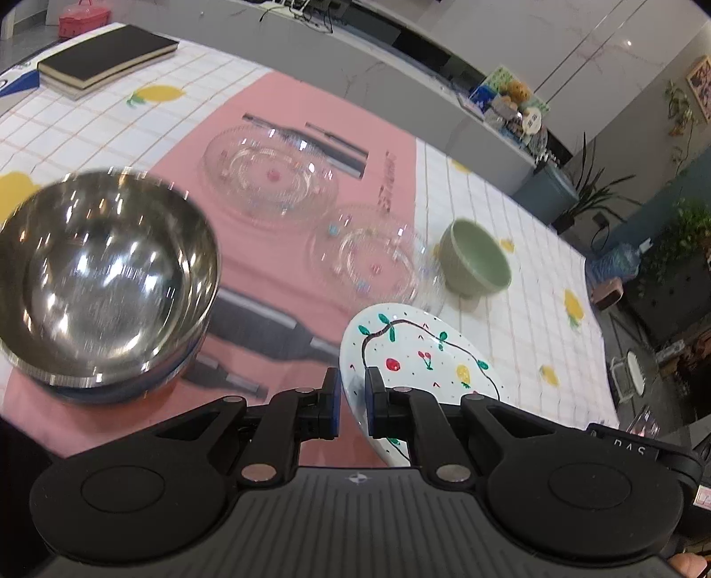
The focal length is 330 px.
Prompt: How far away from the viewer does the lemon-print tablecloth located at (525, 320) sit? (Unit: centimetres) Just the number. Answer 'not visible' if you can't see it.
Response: 43.2

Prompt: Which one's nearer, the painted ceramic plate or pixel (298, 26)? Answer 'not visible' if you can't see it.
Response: painted ceramic plate

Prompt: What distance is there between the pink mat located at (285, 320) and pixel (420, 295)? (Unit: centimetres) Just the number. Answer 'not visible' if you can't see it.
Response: 15.2

